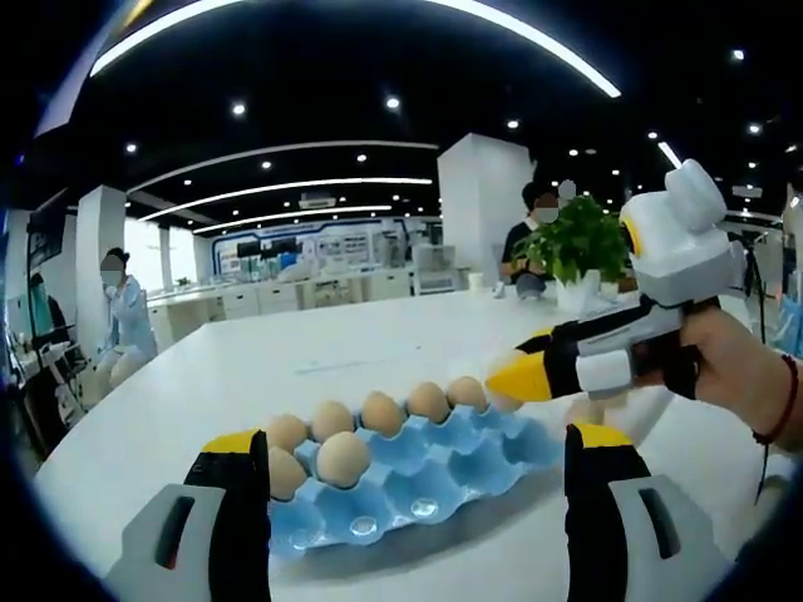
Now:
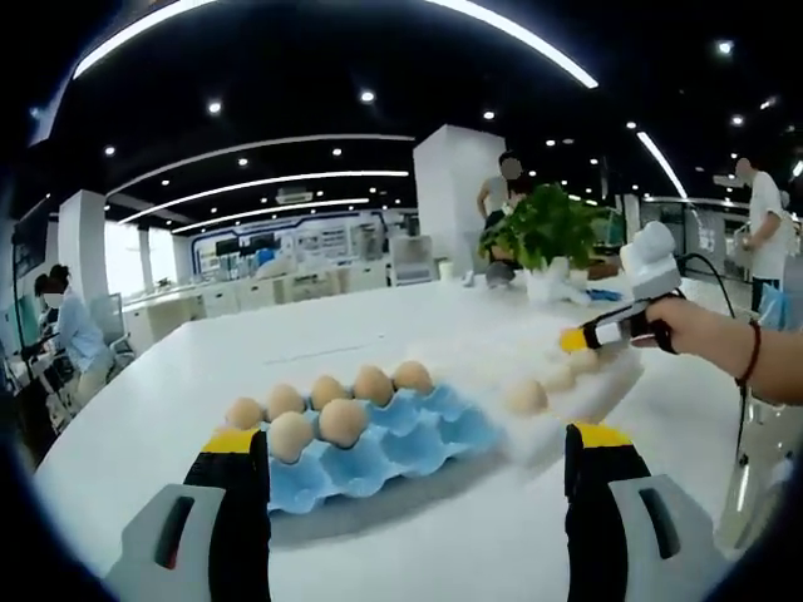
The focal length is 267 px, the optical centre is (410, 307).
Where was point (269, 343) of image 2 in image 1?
[293, 349]
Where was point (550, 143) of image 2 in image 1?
[573, 153]
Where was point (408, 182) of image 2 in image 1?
[432, 190]
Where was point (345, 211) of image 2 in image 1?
[367, 217]
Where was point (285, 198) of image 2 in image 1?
[308, 203]
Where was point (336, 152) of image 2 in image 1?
[361, 158]
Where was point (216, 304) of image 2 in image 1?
[236, 305]
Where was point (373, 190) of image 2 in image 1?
[396, 197]
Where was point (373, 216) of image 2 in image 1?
[395, 223]
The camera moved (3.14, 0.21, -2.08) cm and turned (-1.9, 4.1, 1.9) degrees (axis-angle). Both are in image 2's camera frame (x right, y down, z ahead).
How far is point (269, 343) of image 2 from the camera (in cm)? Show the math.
Match in image 1: (293, 349)
Lens distortion: too large to triangulate
Estimated depth: about 55.0 cm
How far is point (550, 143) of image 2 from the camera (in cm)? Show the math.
Match in image 1: (573, 153)
Lens distortion: too large to triangulate
Estimated depth: about 350.4 cm
